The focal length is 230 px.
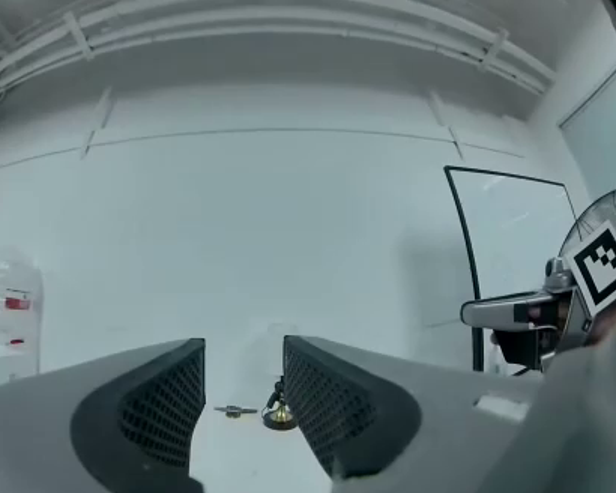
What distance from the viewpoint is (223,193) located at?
1121mm

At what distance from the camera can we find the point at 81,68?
1.25 m

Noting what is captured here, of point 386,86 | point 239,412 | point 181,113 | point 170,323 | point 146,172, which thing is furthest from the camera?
point 386,86

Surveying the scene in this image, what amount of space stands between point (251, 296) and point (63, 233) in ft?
4.04

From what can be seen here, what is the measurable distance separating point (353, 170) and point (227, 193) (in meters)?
0.73

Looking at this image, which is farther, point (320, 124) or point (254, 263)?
point (320, 124)

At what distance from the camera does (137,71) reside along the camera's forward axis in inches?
51.86

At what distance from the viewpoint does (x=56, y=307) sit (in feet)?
2.50

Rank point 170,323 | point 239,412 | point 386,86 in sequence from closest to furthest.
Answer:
point 239,412, point 170,323, point 386,86

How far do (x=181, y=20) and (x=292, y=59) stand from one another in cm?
96.8

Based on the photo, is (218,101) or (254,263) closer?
(254,263)

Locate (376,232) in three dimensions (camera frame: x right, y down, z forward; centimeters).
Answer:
(35.5, -7.0, 120.0)

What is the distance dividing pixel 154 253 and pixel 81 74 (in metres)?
2.46

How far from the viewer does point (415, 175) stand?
4.467ft

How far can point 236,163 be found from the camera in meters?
1.19

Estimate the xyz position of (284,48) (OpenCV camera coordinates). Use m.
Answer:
(-0.114, -1.773, 1.619)

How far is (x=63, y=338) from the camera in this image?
737 millimetres

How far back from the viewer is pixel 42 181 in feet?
2.97

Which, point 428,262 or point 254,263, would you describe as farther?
point 428,262

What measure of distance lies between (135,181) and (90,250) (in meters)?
0.49

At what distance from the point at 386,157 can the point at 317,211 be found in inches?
23.99

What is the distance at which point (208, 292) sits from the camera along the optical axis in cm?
96.9

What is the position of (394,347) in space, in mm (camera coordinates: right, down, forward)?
(415, 472, 1050)
